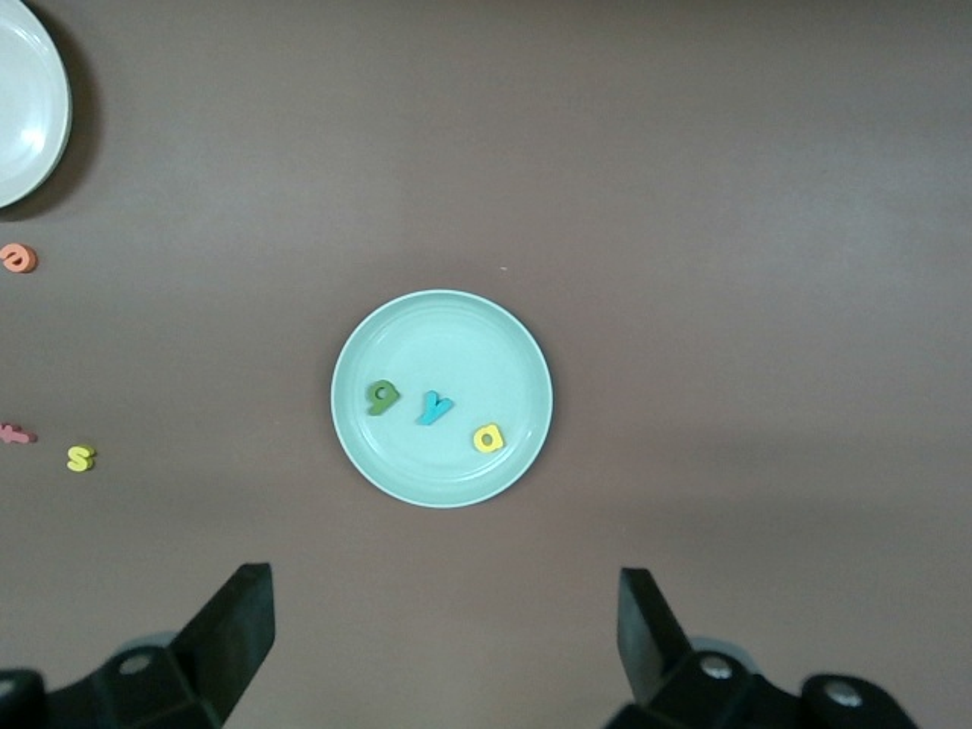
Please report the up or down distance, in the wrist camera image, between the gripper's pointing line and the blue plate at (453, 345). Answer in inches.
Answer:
Up by 1.4 in
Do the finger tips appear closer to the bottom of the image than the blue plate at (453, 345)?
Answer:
Yes
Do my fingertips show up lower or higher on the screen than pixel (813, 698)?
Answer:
Higher
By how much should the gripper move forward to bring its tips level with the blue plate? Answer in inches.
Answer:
15.0 in
